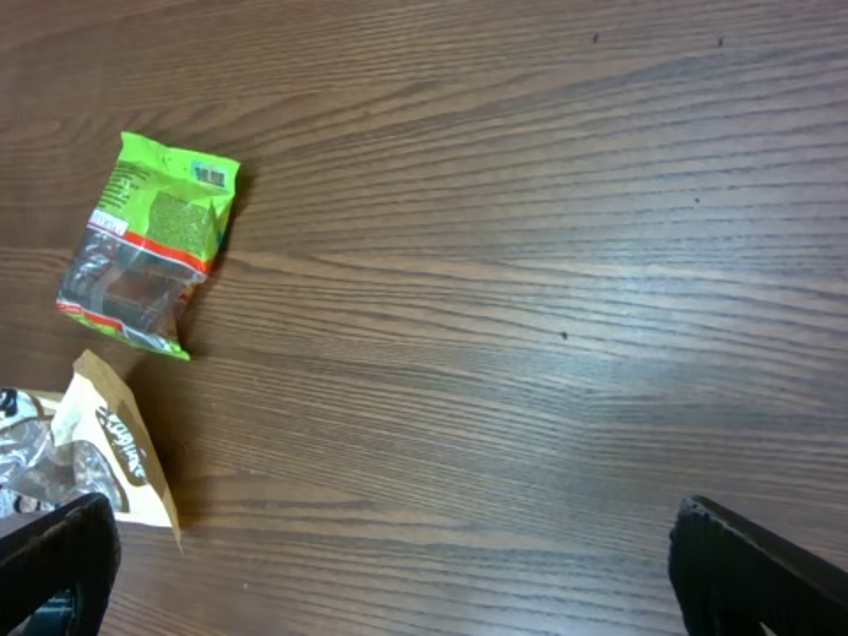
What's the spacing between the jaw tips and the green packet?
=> approx 401 mm
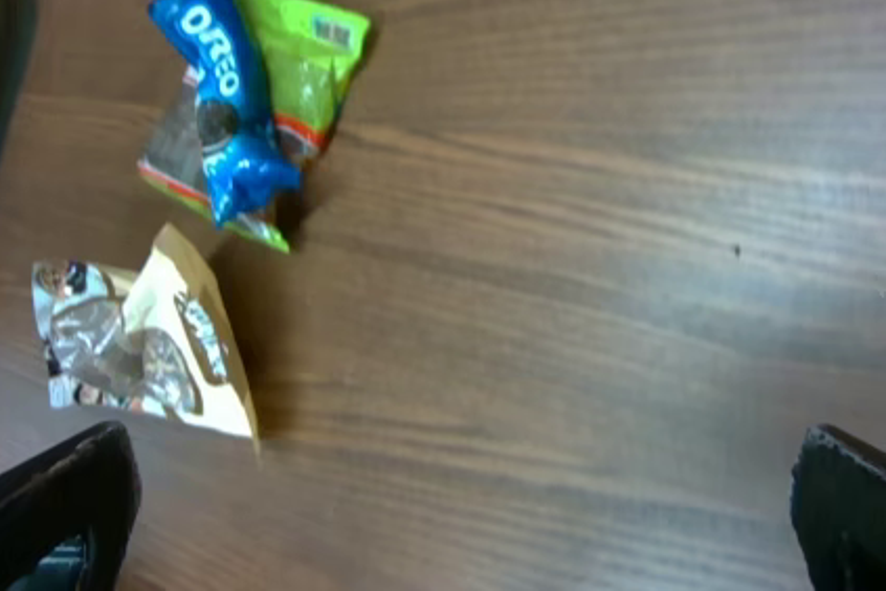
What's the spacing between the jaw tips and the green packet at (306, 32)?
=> approx 403 mm
